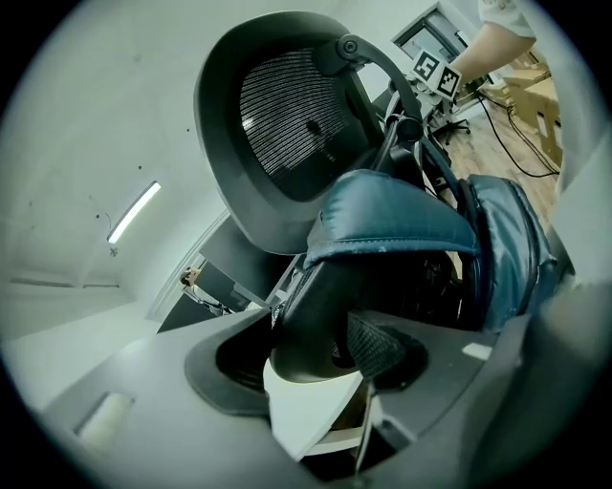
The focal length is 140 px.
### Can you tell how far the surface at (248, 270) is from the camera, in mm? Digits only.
470

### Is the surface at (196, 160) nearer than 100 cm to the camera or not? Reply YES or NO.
NO

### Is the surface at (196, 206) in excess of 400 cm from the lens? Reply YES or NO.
NO

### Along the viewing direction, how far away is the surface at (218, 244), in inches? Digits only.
18.1

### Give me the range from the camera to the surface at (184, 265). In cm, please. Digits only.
258.4

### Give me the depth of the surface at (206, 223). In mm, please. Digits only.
2784

